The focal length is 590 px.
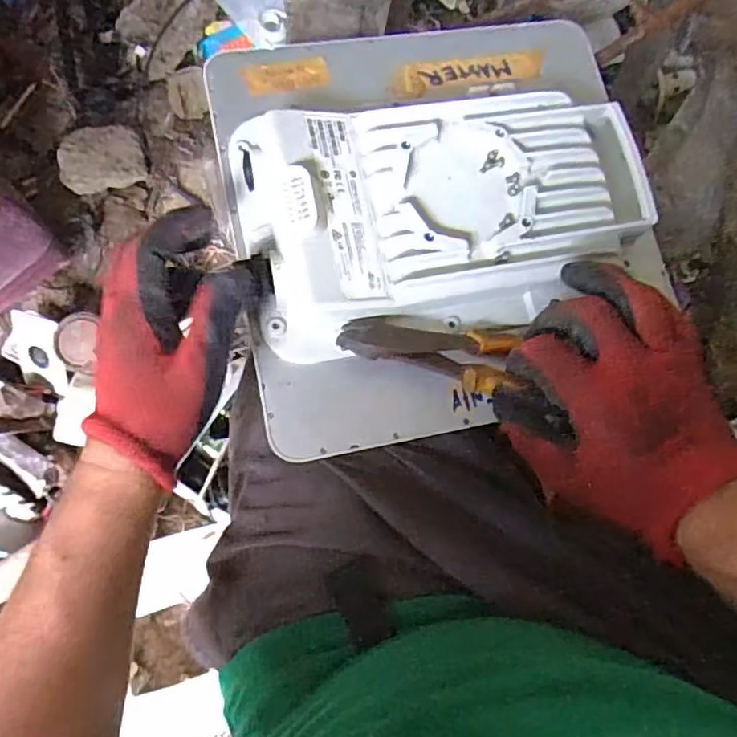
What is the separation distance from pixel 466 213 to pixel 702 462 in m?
0.206

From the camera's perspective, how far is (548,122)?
41.9 cm

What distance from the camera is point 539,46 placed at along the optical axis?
0.468 m

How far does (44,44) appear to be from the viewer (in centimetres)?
86.1

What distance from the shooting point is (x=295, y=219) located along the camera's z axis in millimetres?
361

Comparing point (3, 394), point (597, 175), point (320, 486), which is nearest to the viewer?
point (320, 486)

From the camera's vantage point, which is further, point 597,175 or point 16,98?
point 16,98

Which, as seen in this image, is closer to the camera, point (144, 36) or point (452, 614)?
point (452, 614)

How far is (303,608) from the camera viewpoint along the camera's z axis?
1.189ft

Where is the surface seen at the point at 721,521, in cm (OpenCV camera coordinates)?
(16.9, 7.3, 28.6)

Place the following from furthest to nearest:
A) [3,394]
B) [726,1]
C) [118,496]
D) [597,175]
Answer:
[3,394]
[726,1]
[597,175]
[118,496]

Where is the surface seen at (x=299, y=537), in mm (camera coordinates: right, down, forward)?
(-43, 106, 370)

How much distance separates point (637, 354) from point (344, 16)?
1.208 feet

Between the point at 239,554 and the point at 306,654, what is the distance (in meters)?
0.076

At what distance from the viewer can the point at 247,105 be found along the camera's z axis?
428 millimetres

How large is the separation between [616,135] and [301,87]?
23.1 cm

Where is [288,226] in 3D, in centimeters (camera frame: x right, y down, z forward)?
(-4.9, -8.7, 36.3)

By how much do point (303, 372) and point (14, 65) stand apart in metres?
0.821

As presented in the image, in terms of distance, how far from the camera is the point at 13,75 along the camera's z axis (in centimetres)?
86.9

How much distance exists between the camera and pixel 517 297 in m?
0.410

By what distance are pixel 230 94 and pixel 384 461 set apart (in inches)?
11.25

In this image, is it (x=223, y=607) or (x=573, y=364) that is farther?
(x=223, y=607)

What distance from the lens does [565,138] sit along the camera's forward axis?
0.417 meters
